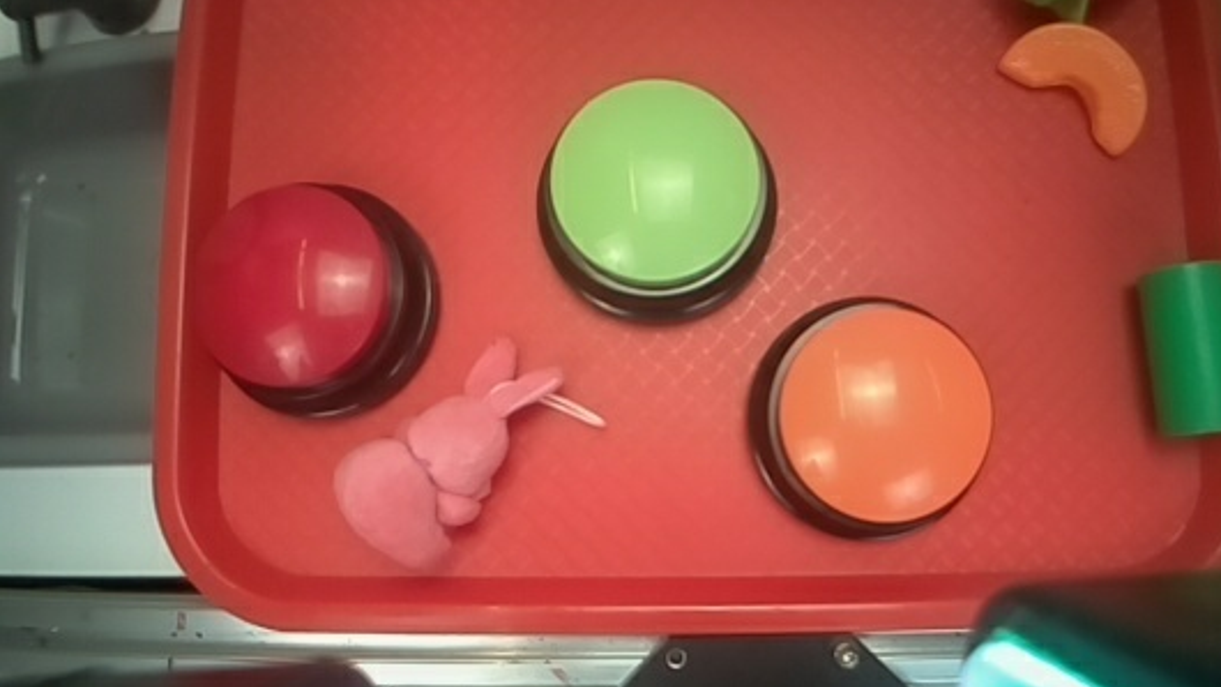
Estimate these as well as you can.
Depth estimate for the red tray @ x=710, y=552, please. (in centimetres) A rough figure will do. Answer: approximately 28 centimetres
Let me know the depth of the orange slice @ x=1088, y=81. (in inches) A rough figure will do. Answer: approximately 11 inches
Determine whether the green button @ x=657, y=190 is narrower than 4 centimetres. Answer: no
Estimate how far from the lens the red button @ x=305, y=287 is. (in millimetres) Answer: approximately 244 millimetres
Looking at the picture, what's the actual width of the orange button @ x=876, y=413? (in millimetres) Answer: approximately 73 millimetres
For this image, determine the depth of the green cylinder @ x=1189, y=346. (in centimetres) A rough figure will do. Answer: approximately 26 centimetres
